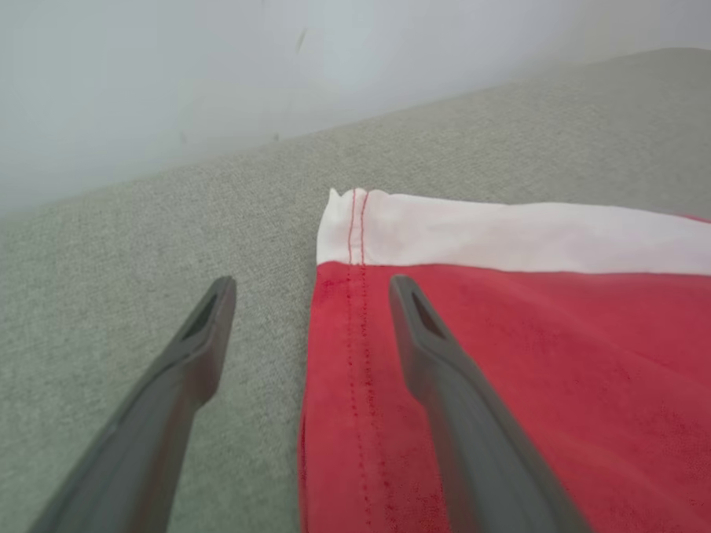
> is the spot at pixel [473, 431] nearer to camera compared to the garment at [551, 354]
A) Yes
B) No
A
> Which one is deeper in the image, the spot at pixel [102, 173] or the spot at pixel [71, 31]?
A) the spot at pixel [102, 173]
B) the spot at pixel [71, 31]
A
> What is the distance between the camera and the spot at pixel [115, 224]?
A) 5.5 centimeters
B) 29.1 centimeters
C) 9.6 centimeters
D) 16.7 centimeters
D
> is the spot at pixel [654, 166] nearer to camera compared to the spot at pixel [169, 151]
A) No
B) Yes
B
